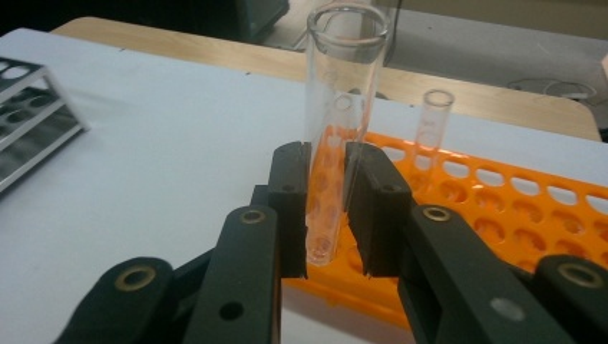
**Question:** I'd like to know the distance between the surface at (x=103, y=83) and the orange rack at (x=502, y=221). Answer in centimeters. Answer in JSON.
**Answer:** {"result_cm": 43.6}

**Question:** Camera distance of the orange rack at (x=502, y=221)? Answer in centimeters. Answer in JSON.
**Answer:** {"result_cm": 18.9}

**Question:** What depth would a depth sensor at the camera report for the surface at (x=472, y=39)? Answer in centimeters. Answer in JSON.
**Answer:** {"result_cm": 179.3}

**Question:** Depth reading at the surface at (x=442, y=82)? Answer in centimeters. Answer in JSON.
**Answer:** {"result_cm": 39.8}

